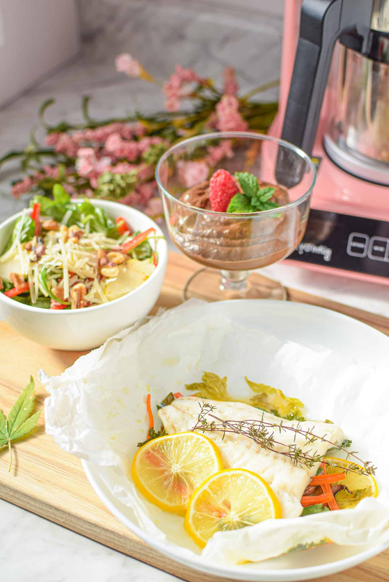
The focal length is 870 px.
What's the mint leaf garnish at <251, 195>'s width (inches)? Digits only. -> 1.2
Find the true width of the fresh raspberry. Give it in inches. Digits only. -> 0.8
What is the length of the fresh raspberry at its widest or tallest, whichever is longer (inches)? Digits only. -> 1.2
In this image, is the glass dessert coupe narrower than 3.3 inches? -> no
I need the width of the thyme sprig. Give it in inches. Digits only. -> 0.8
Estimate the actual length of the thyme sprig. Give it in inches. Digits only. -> 4.6
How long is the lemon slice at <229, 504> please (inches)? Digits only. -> 2.1
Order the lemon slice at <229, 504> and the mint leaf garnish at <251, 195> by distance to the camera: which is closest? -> lemon slice
